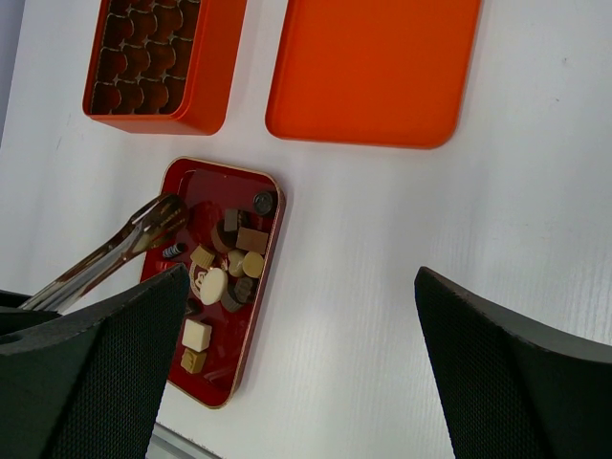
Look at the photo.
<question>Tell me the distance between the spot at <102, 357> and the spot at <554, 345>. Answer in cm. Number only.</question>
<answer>9.9</answer>
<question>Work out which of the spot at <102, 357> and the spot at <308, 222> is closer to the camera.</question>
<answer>spot at <102, 357></answer>
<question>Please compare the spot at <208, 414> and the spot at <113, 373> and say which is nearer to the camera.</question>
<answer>spot at <113, 373></answer>
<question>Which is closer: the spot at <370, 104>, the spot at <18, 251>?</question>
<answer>spot at <370, 104></answer>
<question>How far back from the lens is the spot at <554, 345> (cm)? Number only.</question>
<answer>7.3</answer>
